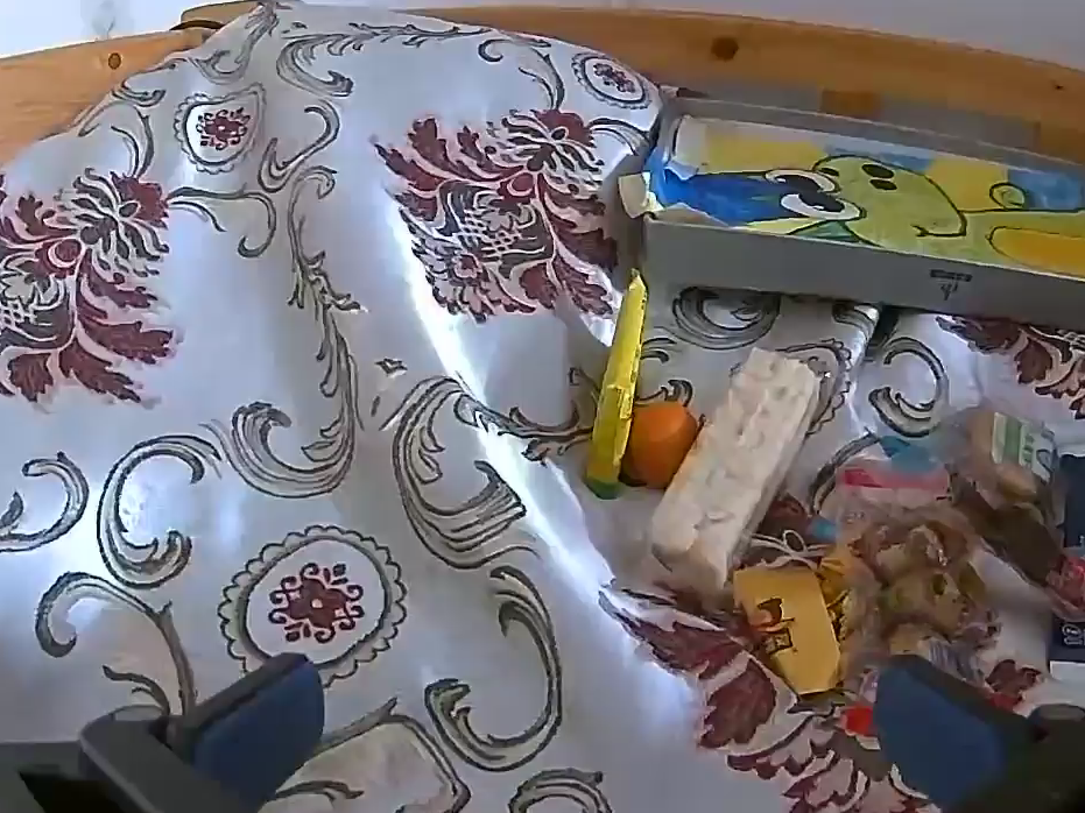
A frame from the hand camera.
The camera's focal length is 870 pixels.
**Question:** Panning which way, right or left, would be a mistake if you want the grey tray at (932, 274) centred in the shot?
**Answer:** Left.

**Question:** If this photo were flipped vertically, which side would the long white rice-cracker bar be on, right or left?
**Answer:** Right.

